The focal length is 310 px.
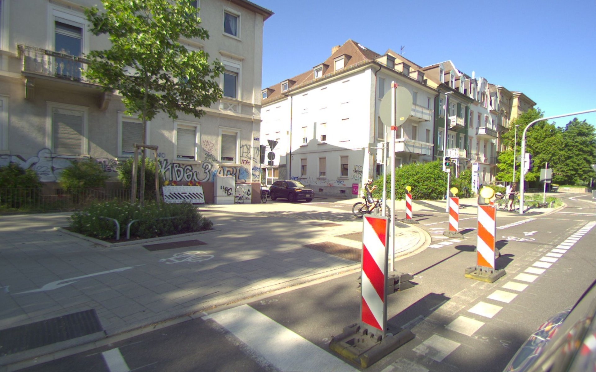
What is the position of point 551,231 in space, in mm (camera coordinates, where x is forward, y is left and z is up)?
(10297, -8606, -1570)

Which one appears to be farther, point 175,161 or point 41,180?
point 175,161

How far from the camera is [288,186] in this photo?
23642 mm

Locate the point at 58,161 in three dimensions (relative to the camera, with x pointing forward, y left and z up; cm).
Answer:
(1285, 981, 86)

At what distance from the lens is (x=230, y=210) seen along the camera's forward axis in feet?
43.9

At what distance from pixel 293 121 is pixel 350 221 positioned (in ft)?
85.6

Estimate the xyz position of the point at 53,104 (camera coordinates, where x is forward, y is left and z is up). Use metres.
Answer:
(12.68, 9.91, 3.09)

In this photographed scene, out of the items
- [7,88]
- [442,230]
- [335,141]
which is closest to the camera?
[442,230]

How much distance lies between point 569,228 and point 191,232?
1316cm

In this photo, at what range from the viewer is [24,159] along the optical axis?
39.8ft

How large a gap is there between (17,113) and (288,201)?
14.6m

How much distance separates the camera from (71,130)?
13093mm

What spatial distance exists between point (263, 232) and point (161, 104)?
438 centimetres

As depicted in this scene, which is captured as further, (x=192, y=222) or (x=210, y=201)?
(x=210, y=201)

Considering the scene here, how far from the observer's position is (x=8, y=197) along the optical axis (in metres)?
10.3

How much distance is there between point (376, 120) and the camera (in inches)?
1085

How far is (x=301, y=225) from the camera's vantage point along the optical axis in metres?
10.0

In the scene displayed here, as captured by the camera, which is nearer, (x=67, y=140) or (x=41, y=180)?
(x=41, y=180)

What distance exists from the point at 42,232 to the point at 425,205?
19939 millimetres

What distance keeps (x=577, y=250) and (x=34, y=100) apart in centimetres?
1833

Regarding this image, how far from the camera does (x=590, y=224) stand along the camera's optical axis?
12.3m

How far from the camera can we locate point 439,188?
25.2 metres

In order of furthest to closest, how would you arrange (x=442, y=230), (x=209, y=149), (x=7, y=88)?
(x=209, y=149)
(x=7, y=88)
(x=442, y=230)
